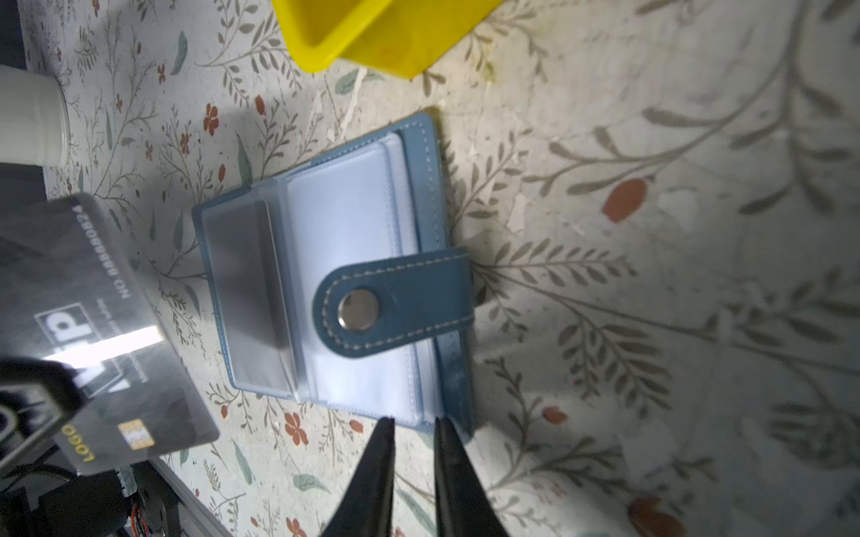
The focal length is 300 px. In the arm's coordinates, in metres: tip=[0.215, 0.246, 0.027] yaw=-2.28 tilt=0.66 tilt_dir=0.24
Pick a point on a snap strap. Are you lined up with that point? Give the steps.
Snap strap: at (395, 303)
Where the gripper would land if it went straight down: (433, 419)
Offset right in the picture ≈ 0.003 m
Offset up in the picture ≈ 0.043 m
Picture right, in the arm's axes = (cos(yaw), sin(yaw)) = (cos(-2.28), sin(-2.28)) = (-0.651, -0.759)
Picture up, in the arm's axes = (-sin(yaw), cos(yaw)) = (0.759, -0.651)
Move = offset right × picture right + offset up × picture up = 0.003 × (-0.651, -0.759) + 0.043 × (0.759, -0.651) = (0.031, -0.030) m
New position = tip + move = (0.215, 0.246) + (0.031, -0.030) = (0.246, 0.216) m
Length of the move = √(0.031² + (-0.030)²) = 0.043 m
Lined up (within 0.02 m)? 0.043 ≥ 0.02, so no
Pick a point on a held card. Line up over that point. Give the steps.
Held card: at (108, 303)
Where the gripper would land if it went straight down: (433, 419)
Offset right in the picture ≈ -0.081 m
Offset up in the picture ≈ 0.038 m
Picture right, in the arm's axes = (cos(yaw), sin(yaw)) = (cos(-2.28), sin(-2.28)) = (-0.651, -0.759)
Picture up, in the arm's axes = (-sin(yaw), cos(yaw)) = (0.759, -0.651)
Move = offset right × picture right + offset up × picture up = -0.081 × (-0.651, -0.759) + 0.038 × (0.759, -0.651) = (0.082, 0.037) m
New position = tip + move = (0.215, 0.246) + (0.082, 0.037) = (0.297, 0.283) m
Length of the move = √(0.082² + 0.037²) = 0.090 m
Lined up before moving (within 0.02 m)? 0.090 ≥ 0.02, so no
